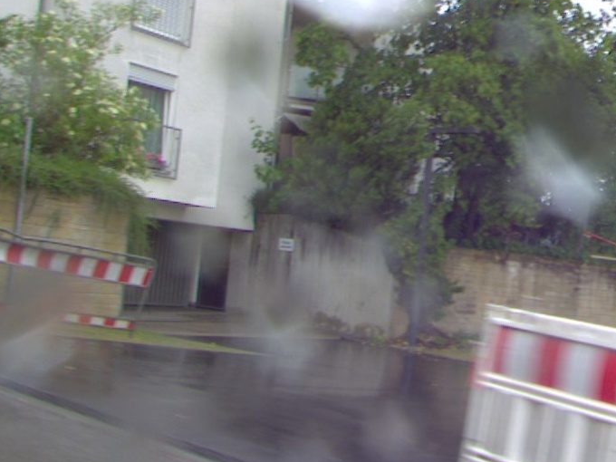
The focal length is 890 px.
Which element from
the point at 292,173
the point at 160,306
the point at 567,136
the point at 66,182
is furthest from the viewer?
the point at 160,306

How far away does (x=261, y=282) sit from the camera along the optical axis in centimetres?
2310

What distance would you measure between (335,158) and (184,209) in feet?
11.9

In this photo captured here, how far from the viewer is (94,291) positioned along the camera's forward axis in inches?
588

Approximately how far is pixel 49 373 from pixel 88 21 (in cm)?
884

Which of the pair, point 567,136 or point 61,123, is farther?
point 567,136

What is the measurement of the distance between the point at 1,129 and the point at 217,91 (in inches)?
276

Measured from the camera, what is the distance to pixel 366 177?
2021cm

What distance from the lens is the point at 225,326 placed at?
2121cm

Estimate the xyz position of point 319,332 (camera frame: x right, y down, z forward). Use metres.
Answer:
(0.32, 2.32, 21.49)

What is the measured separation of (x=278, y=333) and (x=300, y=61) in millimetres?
6117

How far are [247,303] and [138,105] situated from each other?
7.93 m

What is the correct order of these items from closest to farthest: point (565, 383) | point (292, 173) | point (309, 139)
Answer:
point (565, 383) < point (292, 173) < point (309, 139)

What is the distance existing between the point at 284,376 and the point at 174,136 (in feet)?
19.5

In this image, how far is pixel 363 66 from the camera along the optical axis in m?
21.8

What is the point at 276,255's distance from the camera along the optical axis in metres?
22.8

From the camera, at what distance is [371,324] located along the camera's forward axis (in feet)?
66.8

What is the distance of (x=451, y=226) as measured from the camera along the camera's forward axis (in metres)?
23.1

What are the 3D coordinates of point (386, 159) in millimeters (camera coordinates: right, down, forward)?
(1742, -1512, 19866)

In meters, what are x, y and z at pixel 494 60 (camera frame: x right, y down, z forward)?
(4.24, -3.78, 20.20)

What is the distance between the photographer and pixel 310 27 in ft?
69.8

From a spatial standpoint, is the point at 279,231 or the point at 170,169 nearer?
the point at 170,169

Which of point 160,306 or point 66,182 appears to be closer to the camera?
point 66,182
